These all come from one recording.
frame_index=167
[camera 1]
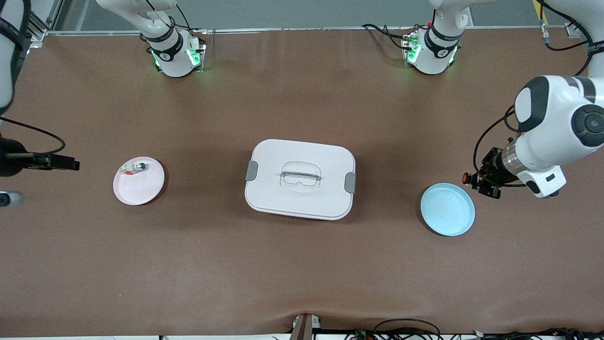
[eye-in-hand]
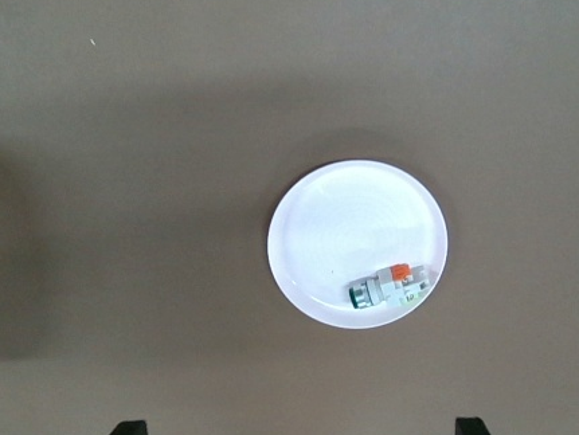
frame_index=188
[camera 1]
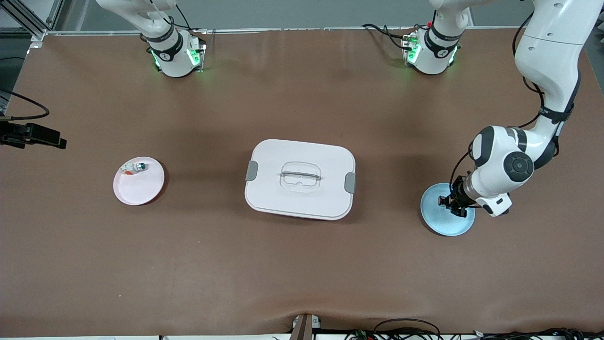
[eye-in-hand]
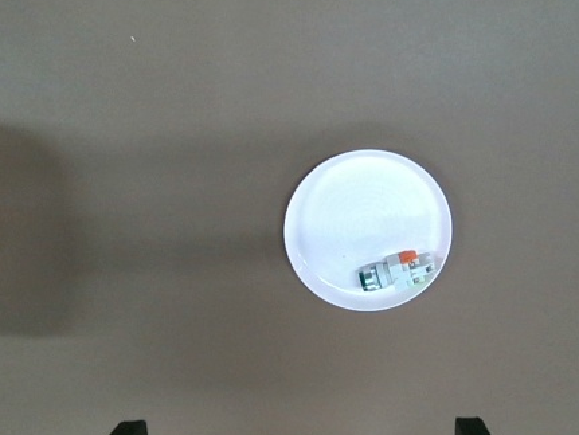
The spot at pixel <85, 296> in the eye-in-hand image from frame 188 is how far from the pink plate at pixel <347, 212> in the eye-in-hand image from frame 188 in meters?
roughly 0.328 m
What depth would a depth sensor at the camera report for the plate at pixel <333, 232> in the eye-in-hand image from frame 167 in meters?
0.542 m.
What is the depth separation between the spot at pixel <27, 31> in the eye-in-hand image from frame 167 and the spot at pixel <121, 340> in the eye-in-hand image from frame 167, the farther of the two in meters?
Around 0.089 m, I think.
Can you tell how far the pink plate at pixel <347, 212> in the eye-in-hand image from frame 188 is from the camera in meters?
Depth: 0.578 m.
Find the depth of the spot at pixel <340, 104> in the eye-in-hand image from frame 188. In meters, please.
About 0.556 m from the camera.
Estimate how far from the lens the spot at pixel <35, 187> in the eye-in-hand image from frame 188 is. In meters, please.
0.614 m or so.
